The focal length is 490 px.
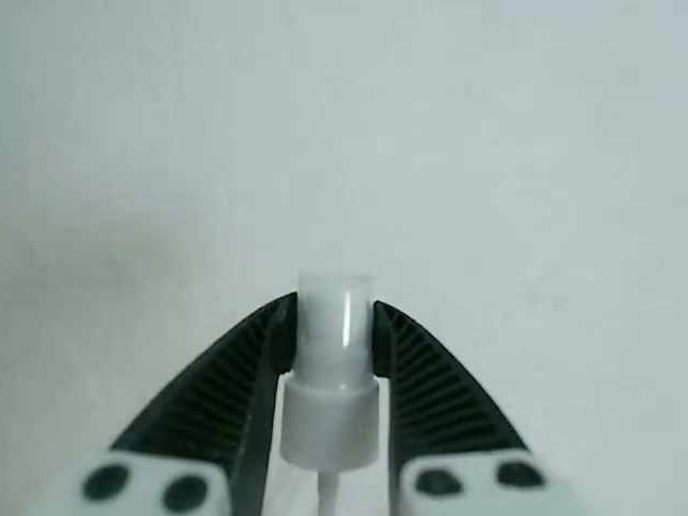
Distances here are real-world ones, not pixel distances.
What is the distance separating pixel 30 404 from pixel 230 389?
179 mm

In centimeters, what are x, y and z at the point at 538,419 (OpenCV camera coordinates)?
(10.1, 8.4, 25.4)

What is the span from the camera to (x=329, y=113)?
0.860ft

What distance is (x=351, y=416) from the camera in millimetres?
128

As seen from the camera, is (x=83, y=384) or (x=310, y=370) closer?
(x=310, y=370)

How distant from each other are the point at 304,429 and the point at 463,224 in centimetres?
16.7

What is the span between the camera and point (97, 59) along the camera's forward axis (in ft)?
0.825

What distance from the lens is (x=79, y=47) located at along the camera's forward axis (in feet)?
0.824

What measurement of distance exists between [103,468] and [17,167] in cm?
21.8

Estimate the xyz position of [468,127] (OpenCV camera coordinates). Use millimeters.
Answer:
(69, -72, 271)

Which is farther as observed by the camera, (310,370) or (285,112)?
(285,112)

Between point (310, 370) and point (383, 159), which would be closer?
point (310, 370)

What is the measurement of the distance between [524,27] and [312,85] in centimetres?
12.9

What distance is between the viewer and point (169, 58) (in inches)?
10.06

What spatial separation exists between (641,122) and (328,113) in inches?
7.24

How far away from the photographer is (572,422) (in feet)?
0.841

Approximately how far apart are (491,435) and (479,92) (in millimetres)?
229

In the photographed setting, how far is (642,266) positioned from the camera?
274mm

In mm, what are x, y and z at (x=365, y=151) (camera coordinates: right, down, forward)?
(12, -57, 262)

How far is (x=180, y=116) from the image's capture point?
0.253 meters

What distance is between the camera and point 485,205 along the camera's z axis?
266 mm
